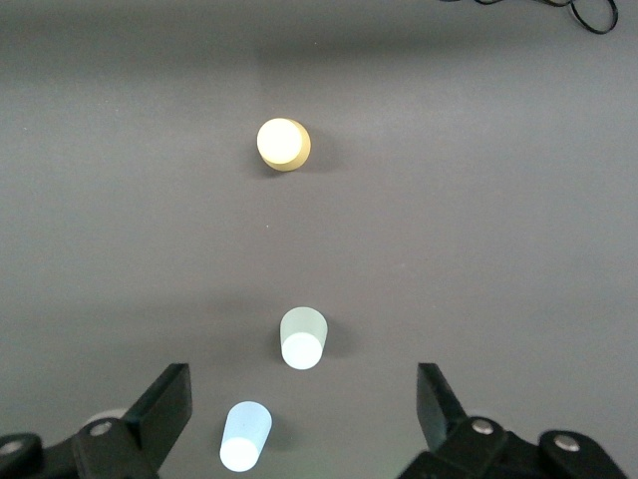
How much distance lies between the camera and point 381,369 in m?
0.639

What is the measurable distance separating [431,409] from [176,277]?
549mm

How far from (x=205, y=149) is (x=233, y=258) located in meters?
0.171

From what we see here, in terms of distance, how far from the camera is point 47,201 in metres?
0.586

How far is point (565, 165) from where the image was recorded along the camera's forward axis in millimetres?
582

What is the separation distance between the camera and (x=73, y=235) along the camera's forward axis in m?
0.595

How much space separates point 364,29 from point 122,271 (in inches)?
20.38

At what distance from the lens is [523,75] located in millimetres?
559

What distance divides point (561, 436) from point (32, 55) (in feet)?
2.392

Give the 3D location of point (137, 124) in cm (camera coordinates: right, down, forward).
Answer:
(-27.3, -17.3, 56.7)

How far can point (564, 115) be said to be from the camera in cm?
56.9

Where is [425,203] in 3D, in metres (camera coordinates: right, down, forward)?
(0.158, -0.058, 0.591)

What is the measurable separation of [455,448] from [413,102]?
54.3cm

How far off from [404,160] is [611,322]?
1.437 ft

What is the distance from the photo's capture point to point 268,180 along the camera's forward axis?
1.913 feet

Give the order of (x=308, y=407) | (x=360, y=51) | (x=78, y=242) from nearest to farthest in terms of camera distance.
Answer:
(x=360, y=51)
(x=78, y=242)
(x=308, y=407)

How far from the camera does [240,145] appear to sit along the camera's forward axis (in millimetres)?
574

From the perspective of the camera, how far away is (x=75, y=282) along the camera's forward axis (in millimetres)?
609

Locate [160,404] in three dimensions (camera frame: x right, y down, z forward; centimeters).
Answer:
(-5.2, 5.3, 12.4)

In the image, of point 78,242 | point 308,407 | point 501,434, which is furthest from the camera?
point 308,407

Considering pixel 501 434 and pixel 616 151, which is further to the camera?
pixel 616 151

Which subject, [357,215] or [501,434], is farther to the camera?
[357,215]

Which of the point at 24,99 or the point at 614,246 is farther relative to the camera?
the point at 614,246
